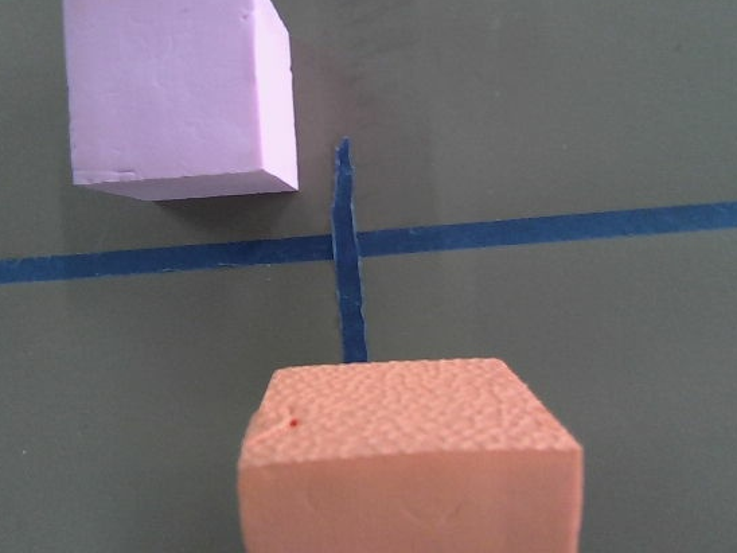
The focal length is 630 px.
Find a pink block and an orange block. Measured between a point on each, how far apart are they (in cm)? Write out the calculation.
Pink block: pixel (183, 82), depth: about 18.8 cm
Orange block: pixel (410, 451), depth: about 10.0 cm
Difference across the image: about 10.1 cm
Depth difference = 18.8 - 10.0 = 8.8 cm
Total distance = sqrt(difference across the image^2 + depth difference^2) = sqrt(10.1^2 + 8.8^2) = 13.4 cm
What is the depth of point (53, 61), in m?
0.25
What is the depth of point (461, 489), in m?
0.10
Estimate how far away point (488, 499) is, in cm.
9.9
